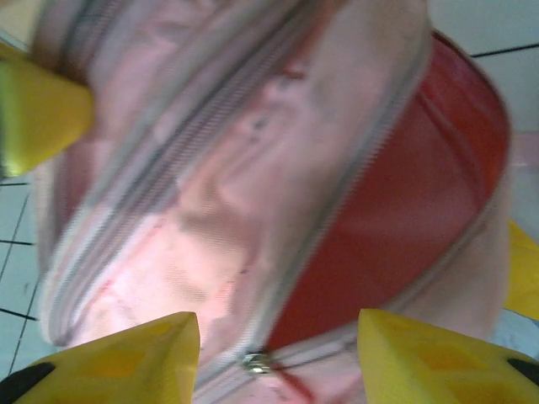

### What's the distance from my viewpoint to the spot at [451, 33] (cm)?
The spot at [451, 33] sits about 30.4 cm away.

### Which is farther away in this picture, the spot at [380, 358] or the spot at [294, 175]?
The more distant is the spot at [294, 175].

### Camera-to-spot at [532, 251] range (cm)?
It's about 22.3 cm away.

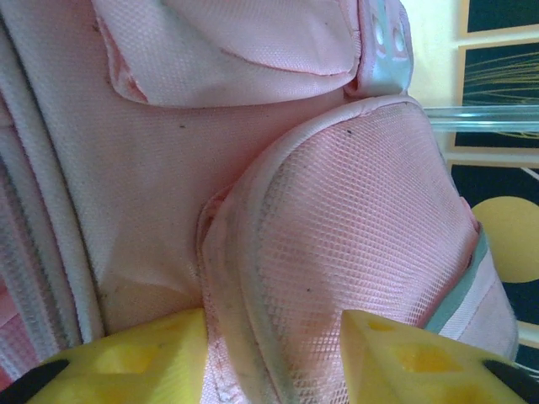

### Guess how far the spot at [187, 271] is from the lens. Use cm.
Around 9.1 cm.

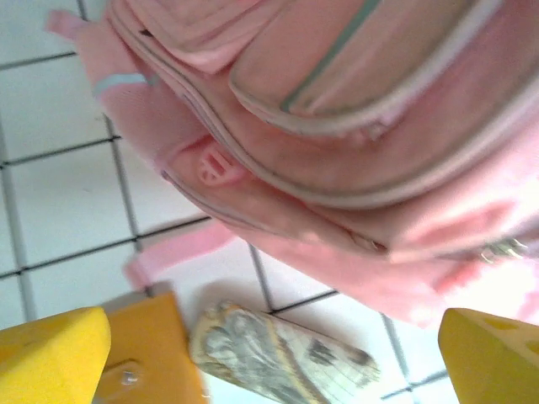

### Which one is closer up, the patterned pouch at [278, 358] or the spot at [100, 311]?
The spot at [100, 311], it seems.

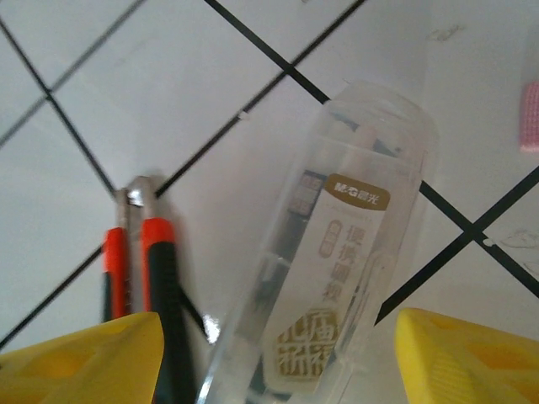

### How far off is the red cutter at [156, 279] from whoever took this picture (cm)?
It's roughly 13.0 cm from the lens.

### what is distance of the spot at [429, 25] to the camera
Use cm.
The camera is 13.5 cm from the spot at [429, 25].

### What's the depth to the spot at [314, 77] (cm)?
It's 14.5 cm away.

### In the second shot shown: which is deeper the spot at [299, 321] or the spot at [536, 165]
My answer is the spot at [536, 165].

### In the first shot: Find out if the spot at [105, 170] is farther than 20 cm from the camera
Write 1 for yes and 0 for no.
0

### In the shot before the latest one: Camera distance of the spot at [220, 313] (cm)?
Around 26.6 cm.

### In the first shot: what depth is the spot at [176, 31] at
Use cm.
Depth: 10.8 cm.

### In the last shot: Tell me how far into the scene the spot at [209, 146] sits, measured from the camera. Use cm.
I'd estimate 15.2 cm.

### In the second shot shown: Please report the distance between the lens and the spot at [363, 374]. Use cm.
Roughly 7.1 cm.

